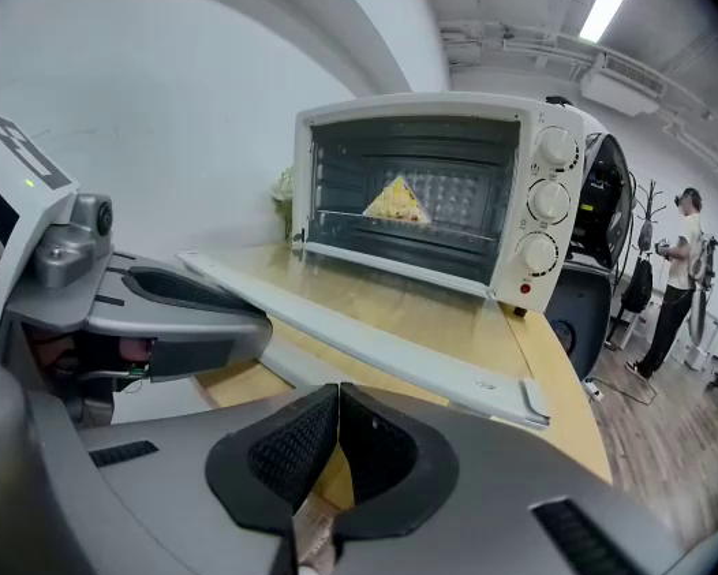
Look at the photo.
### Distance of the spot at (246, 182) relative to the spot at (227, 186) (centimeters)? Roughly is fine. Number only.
5

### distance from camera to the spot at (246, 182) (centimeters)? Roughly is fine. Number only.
41

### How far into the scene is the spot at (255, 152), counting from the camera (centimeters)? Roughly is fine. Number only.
40

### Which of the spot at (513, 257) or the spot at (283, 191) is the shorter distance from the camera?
spot at (513, 257)

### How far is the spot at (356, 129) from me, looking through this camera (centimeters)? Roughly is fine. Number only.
29

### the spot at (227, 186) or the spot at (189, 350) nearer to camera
spot at (189, 350)

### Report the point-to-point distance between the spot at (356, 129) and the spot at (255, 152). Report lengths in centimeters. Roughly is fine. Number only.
28

